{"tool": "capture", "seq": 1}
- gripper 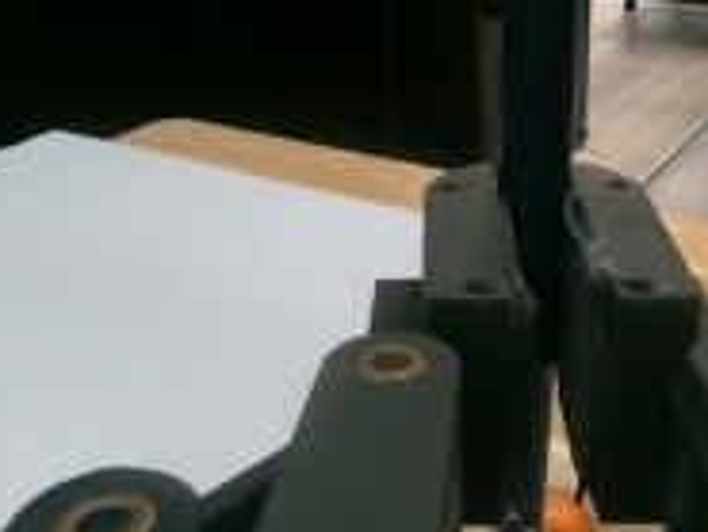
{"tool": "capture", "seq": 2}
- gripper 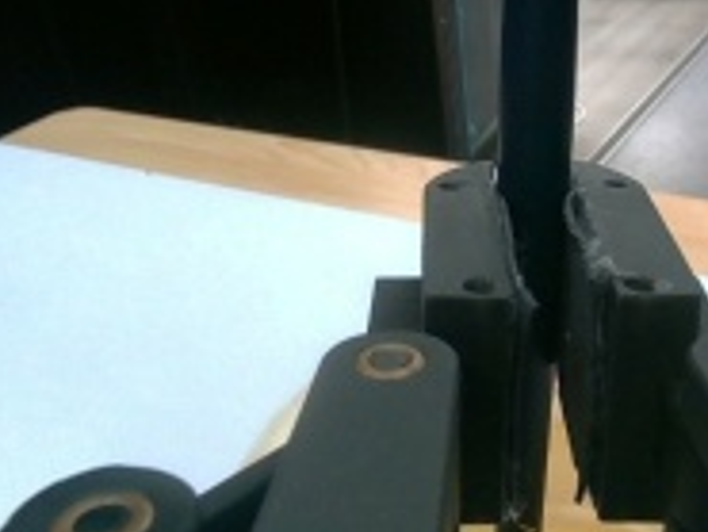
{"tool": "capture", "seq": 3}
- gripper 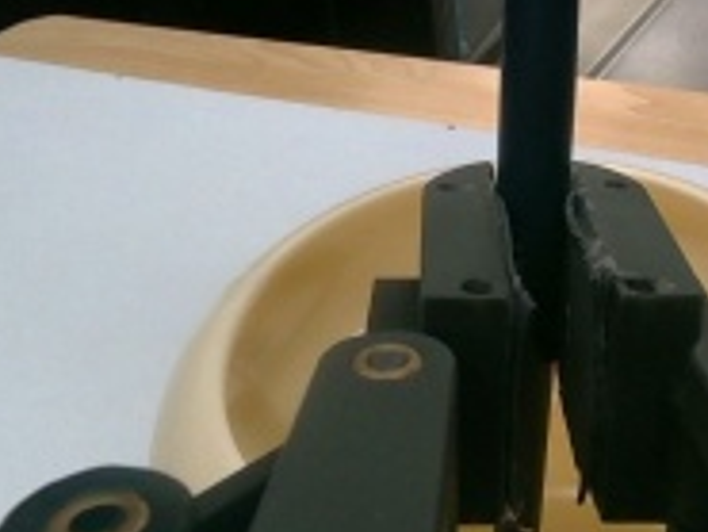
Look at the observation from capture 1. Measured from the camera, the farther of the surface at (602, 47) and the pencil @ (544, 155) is the surface at (602, 47).
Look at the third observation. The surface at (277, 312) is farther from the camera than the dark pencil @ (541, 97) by 33 mm.
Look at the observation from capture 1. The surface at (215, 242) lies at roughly 475 mm from the camera.
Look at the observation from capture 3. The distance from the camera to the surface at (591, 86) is 408 mm.
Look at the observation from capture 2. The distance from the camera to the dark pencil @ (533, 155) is 83 mm.
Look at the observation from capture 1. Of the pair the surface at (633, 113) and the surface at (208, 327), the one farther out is the surface at (633, 113).
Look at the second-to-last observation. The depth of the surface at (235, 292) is 369 mm.
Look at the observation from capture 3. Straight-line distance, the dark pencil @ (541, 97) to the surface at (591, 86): 336 mm.
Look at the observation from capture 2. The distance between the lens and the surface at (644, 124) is 1998 mm.
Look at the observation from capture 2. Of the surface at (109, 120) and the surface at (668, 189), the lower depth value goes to the surface at (109, 120).
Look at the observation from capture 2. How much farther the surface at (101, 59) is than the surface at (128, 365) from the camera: 1157 mm.
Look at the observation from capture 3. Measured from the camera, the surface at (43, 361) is 283 mm away.
